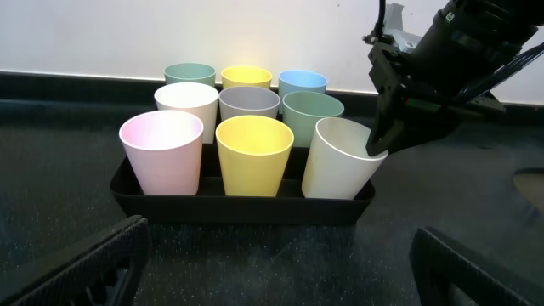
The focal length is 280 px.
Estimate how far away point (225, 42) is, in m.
0.433
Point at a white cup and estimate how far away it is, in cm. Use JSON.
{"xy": [336, 166], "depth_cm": 25.3}
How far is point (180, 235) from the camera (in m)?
0.268
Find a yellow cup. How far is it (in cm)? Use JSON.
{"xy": [253, 155], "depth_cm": 23.9}
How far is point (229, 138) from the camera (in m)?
0.283
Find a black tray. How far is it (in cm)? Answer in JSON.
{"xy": [247, 208], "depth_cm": 26.8}
